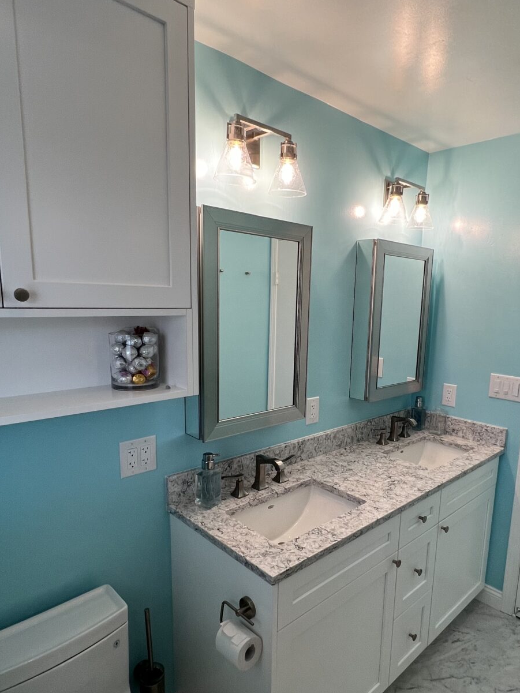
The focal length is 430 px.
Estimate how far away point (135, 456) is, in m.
1.44
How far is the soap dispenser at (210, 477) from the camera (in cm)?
152.7
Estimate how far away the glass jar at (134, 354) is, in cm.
126.6
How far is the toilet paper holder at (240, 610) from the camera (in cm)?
124.4
